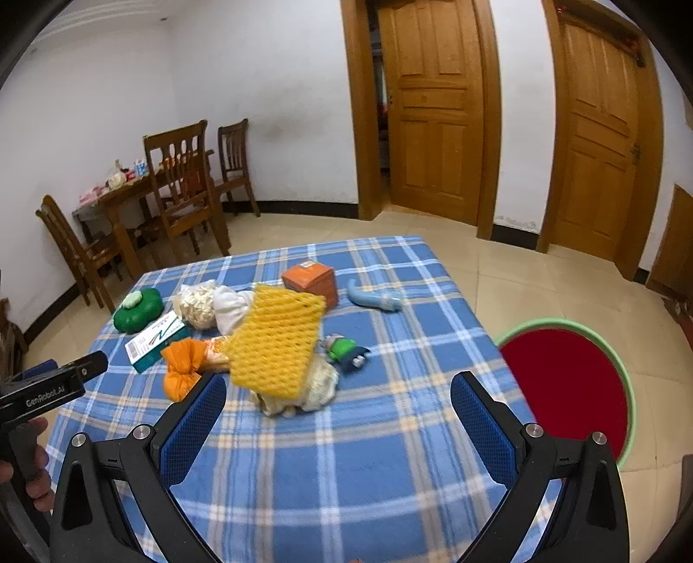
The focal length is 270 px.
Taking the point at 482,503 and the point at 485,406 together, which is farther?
the point at 482,503

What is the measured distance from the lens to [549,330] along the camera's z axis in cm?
28.0

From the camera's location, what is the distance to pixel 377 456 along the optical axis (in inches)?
6.80

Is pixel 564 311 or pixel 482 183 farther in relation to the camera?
pixel 482 183

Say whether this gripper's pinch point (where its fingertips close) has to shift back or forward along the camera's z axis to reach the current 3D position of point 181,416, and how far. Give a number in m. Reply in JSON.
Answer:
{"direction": "back", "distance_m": 0.058}

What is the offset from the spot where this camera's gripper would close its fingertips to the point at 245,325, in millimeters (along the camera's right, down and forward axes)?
(-73, -14, 63)

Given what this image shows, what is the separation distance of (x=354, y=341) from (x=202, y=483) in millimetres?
194

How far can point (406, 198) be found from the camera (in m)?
2.081

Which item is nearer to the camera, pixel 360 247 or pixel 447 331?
pixel 447 331

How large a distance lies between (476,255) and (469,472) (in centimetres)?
155.3

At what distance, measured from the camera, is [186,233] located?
7.060ft

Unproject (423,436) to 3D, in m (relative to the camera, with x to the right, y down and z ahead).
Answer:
(0.065, 0.110, 0.181)

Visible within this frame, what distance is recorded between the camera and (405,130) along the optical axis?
69.38 inches

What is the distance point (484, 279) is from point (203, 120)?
175.0cm

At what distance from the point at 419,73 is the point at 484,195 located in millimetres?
1041

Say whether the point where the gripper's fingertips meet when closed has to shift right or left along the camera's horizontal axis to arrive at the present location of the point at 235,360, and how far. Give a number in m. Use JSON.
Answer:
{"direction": "left", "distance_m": 0.076}

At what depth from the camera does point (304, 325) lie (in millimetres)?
205

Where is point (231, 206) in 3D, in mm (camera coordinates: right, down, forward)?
(-1097, -903, 2440)

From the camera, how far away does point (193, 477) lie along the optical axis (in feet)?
0.520

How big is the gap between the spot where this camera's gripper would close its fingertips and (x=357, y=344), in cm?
14.2

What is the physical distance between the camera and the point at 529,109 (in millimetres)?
984

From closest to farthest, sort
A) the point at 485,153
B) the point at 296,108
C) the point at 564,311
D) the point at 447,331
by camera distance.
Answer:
the point at 447,331
the point at 564,311
the point at 485,153
the point at 296,108

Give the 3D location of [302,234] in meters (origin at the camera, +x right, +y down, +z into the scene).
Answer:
(-0.272, -0.443, 1.890)

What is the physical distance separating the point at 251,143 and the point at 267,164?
259 mm

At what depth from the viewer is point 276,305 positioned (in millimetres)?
199

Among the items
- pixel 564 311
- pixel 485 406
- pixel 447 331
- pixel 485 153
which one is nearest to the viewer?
pixel 485 406

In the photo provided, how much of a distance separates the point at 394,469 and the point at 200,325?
0.834 feet
